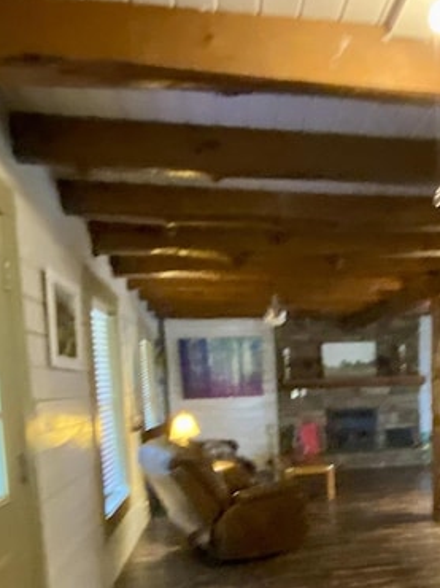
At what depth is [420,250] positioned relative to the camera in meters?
4.62

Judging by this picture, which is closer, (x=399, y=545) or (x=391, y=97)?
(x=391, y=97)

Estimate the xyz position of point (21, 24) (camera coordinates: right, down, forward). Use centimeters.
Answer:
(-53, -71, 209)

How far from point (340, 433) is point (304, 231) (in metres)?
5.38

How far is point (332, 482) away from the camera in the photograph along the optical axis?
6723mm

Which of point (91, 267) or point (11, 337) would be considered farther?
point (91, 267)

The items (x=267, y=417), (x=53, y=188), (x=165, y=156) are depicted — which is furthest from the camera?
(x=267, y=417)

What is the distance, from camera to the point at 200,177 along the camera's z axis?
3.26 m

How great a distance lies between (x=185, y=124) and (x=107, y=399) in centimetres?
243

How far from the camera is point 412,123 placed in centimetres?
290

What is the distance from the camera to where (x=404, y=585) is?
3552 millimetres

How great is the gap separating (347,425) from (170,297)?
354 centimetres

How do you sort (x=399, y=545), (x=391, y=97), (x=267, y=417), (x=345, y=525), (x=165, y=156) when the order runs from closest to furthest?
(x=391, y=97) → (x=165, y=156) → (x=399, y=545) → (x=345, y=525) → (x=267, y=417)

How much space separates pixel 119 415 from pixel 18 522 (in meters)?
2.86

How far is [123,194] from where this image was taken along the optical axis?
3.85 m

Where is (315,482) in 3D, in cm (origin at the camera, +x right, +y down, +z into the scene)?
(119, 237, 743)

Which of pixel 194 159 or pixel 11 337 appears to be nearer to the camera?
pixel 11 337

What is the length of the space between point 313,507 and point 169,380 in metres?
3.23

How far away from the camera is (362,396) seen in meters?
9.02

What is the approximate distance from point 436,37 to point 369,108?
637 mm

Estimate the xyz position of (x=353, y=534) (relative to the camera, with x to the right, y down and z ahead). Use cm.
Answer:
(113, 206, 493)

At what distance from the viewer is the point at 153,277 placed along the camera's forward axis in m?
6.08

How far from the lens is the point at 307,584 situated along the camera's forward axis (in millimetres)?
3736
